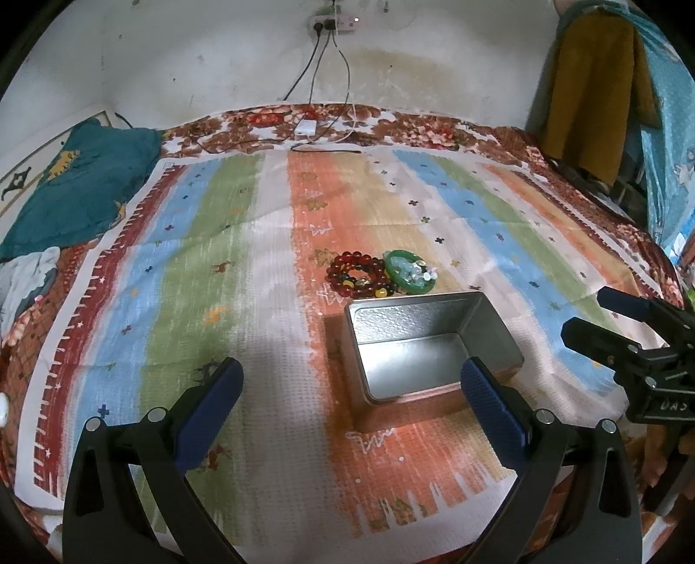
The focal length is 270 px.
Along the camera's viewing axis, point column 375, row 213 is 0.462 m out.
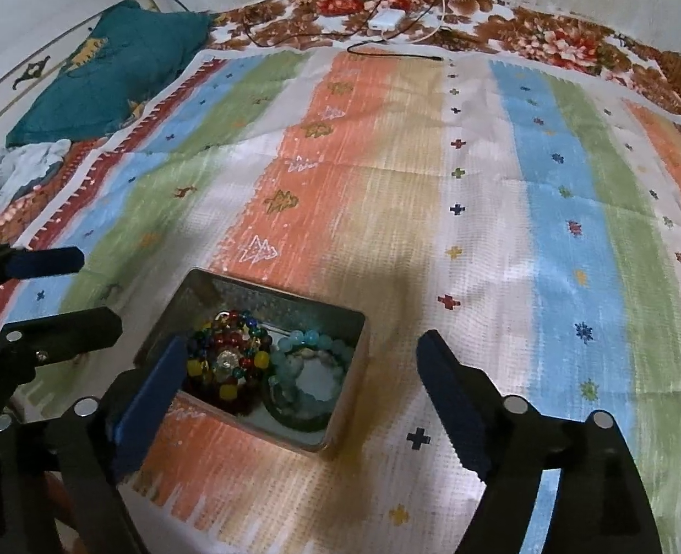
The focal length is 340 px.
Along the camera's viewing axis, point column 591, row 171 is 0.352 m out.
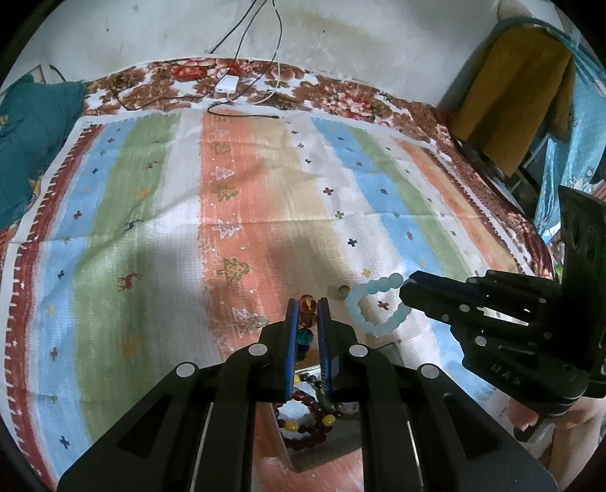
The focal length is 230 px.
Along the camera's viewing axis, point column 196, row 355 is 0.210 m out.
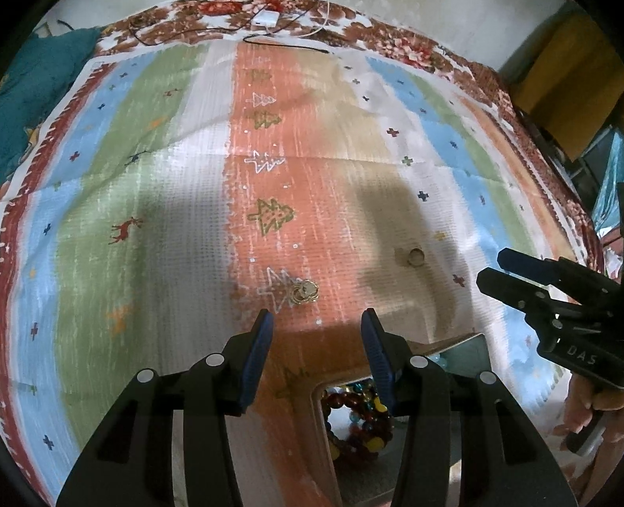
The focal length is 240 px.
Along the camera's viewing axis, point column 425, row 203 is 0.279 m out.
